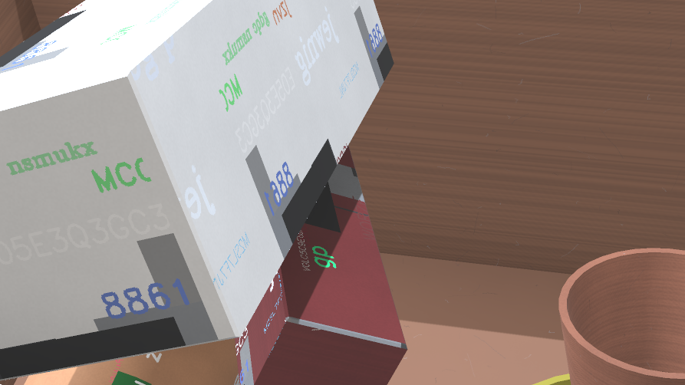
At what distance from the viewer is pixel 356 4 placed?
0.423 metres

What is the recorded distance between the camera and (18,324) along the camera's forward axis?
289mm

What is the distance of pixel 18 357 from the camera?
0.963ft

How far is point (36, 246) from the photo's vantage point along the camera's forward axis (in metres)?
0.278

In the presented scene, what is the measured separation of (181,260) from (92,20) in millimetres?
102

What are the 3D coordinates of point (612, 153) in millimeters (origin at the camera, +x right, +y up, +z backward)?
(123, 18, -526)

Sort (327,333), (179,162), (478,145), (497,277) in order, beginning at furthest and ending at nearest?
(497,277) > (478,145) > (327,333) > (179,162)

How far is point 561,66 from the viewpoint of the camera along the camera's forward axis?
500 millimetres

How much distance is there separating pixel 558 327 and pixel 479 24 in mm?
159

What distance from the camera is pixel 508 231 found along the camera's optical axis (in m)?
0.575

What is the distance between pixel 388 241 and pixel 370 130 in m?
0.075

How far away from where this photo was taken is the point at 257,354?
1.187 ft

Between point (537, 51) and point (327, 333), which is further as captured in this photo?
point (537, 51)

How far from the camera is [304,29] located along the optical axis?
1.194ft

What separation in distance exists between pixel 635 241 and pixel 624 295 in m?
0.100

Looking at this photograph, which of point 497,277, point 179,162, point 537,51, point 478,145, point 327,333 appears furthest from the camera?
point 497,277

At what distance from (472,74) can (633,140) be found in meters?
0.078

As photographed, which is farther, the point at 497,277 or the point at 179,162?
the point at 497,277

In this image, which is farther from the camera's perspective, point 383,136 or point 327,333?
point 383,136

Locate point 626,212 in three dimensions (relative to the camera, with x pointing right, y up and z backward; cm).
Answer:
(13.4, -1.0, -54.8)

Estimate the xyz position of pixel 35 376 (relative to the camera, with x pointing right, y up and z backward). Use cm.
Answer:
(-12.4, -7.5, -46.9)

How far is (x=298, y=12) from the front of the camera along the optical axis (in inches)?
14.28

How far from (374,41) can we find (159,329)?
0.616 feet
